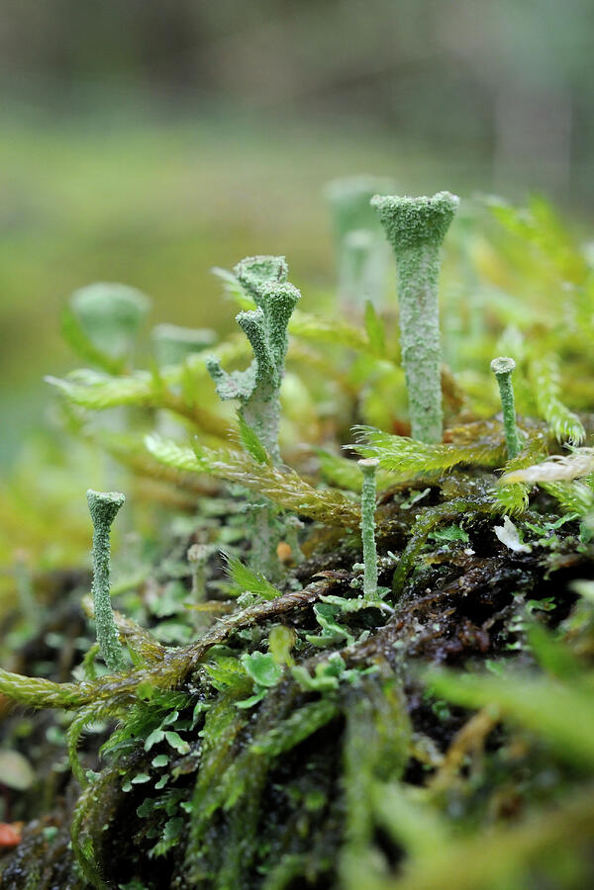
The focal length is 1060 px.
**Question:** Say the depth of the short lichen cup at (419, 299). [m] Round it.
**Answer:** approx. 0.06m

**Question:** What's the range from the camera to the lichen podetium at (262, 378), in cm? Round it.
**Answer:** approx. 6cm

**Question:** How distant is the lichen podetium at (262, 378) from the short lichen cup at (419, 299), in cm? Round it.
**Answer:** approx. 1cm

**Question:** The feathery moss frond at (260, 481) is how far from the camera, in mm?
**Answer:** approx. 60mm

